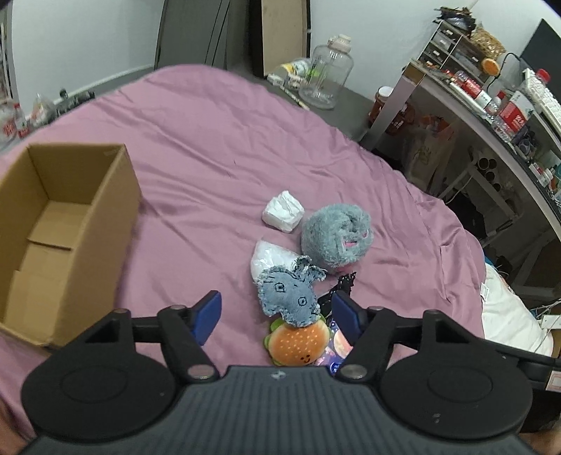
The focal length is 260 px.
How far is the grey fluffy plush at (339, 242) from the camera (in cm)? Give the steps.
Physical size ≈ 7.0 cm
Edge pixels: (321, 208), (351, 263)
Apparent size = √((351 − 321)² + (263 − 208)²) = 63 px
Depth = focal length × physical size / apparent size = 260 × 7.0 / 63 = 28.9 cm
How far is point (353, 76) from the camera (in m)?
0.869
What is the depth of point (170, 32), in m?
1.105
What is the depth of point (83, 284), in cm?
15.4
